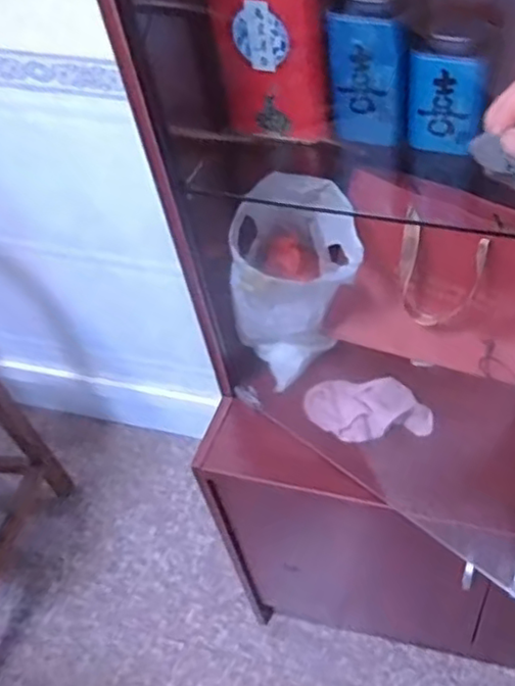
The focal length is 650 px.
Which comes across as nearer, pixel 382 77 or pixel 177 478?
pixel 382 77

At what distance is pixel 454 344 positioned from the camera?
0.871 meters

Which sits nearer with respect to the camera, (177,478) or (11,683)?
(11,683)

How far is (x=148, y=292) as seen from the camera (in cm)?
122.0

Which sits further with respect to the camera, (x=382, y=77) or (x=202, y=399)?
(x=202, y=399)

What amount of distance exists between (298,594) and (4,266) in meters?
0.800

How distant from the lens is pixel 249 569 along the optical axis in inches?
41.61

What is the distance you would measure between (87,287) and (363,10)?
31.81 inches

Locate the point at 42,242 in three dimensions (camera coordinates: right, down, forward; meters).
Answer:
(-0.352, -0.177, 1.217)

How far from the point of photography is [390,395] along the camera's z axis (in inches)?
32.95

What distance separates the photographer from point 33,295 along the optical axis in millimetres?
1359

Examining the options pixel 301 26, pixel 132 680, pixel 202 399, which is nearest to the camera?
pixel 301 26

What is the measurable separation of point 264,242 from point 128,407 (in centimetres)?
82.2

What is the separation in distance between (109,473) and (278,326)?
0.841m

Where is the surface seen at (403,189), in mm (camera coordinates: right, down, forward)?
(185, -191, 777)

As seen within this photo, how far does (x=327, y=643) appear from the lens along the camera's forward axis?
1242 mm

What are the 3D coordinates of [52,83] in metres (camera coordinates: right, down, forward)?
(-0.262, -0.353, 0.941)

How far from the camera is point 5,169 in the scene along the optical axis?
1.111 metres

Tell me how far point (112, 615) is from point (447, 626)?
2.097 feet

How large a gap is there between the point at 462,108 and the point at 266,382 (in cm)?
44.8

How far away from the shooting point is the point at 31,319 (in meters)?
1.422

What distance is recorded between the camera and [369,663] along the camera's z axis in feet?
3.943

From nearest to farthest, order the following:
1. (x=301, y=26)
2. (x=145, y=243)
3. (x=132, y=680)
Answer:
(x=301, y=26) → (x=145, y=243) → (x=132, y=680)
